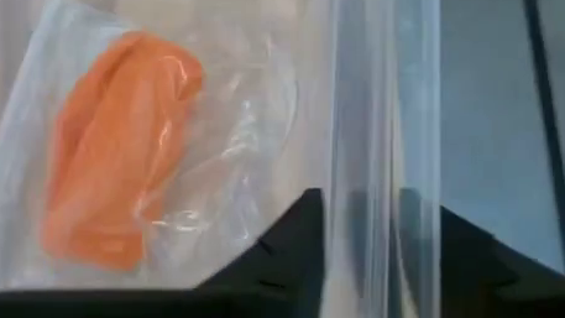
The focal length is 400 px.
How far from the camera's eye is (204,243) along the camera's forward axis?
24.1 cm

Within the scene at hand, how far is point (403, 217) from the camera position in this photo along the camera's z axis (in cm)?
8.9

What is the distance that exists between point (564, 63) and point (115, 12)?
1634 mm

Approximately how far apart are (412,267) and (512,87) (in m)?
1.447

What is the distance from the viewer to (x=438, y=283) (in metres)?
0.072

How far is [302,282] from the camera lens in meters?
0.063

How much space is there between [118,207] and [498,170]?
1274 mm

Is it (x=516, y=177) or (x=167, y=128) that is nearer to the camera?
(x=167, y=128)

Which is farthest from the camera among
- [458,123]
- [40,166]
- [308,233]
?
[458,123]

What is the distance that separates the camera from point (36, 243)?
22.1 centimetres

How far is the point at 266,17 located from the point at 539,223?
1.338 metres

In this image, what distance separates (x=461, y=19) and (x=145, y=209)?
132.3 cm

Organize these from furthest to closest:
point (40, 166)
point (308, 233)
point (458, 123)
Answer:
point (458, 123) → point (40, 166) → point (308, 233)

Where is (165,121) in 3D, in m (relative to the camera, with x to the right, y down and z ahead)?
(-0.065, -0.021, 0.230)

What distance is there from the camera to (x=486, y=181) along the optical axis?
1212 mm

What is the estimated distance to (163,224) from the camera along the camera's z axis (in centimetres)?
23.2

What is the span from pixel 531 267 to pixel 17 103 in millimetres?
249

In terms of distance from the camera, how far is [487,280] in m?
0.059

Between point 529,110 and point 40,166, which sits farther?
point 529,110

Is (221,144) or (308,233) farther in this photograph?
(221,144)

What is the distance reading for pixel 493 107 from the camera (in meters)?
1.257

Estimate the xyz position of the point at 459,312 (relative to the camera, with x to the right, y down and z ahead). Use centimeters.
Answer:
(2.9, 2.5, 6.4)

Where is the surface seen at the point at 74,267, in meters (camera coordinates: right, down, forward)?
(-0.107, 0.056, 0.221)
